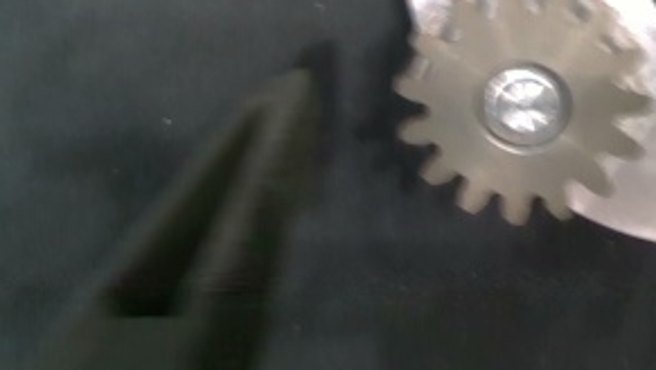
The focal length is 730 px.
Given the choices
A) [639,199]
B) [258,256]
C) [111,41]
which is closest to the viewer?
[258,256]

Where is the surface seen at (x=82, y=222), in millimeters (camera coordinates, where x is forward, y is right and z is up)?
(186, -55, -8)

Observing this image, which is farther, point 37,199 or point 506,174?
point 37,199

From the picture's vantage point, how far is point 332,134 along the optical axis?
16.2 centimetres

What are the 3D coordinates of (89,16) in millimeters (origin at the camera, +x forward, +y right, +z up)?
(165, -49, 36)

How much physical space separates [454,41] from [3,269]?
13.3cm

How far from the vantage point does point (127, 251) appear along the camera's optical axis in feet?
0.319

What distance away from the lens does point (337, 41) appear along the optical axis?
0.505 feet

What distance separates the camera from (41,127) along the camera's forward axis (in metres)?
0.178

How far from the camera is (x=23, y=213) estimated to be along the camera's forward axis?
0.618 feet

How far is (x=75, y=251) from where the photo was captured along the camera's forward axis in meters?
0.190

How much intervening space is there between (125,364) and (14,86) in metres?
0.113

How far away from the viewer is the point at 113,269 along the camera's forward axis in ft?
0.309

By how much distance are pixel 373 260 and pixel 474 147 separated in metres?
0.059

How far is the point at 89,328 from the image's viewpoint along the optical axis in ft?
0.282

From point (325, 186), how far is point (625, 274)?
7.1 cm

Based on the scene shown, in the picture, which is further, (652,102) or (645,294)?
(645,294)

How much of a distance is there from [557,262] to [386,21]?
0.066 metres

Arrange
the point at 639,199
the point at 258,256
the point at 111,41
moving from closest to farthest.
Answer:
1. the point at 258,256
2. the point at 639,199
3. the point at 111,41

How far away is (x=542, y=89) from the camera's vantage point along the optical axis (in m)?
0.114

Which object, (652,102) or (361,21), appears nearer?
(652,102)

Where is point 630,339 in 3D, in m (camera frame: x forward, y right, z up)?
(0.165, 0.071, -0.037)
